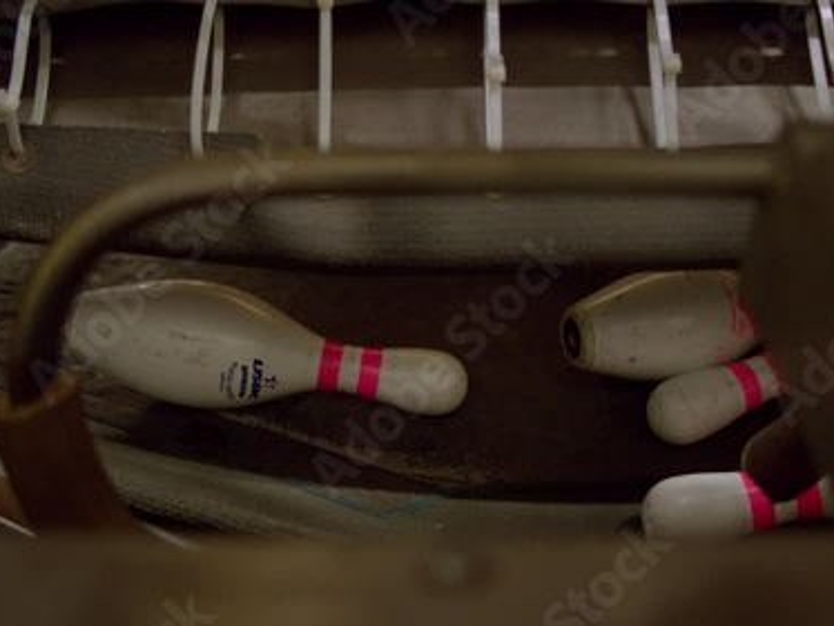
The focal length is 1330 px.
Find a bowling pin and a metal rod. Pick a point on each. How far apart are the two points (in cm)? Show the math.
Bowling pin: pixel (241, 353), depth ≈ 127.1 cm
Metal rod: pixel (344, 181), depth ≈ 80.9 cm
Offset in the image plane ≈ 18.5 cm
Depth offset = 127.1 − 80.9 = 46.2 cm
Straight-line distance = √(offset in the image plane² + depth offset²) = √(18.5² + 46.2²) = 49.8 cm
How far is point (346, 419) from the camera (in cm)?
134.7
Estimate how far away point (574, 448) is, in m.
1.34
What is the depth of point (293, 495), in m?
1.26
